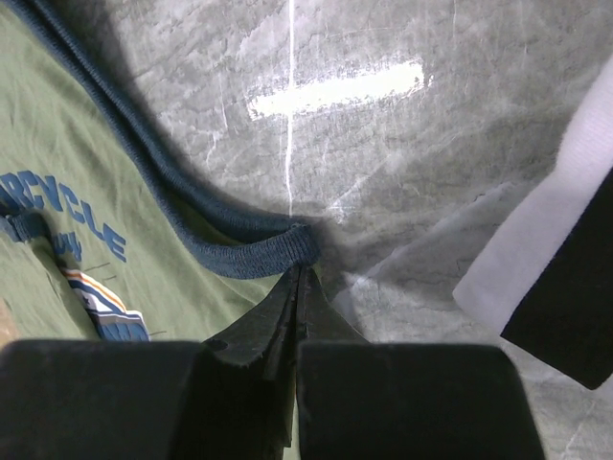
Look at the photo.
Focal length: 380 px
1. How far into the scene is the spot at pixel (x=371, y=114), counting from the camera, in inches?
4.9 inches
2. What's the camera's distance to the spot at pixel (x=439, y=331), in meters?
0.145 meters
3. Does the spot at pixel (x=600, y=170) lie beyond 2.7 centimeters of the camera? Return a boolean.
True
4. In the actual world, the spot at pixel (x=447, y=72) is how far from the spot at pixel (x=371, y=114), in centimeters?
2.7 centimeters
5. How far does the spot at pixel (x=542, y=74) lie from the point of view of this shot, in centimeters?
9.9 centimeters
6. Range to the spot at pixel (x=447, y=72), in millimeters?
110 millimeters
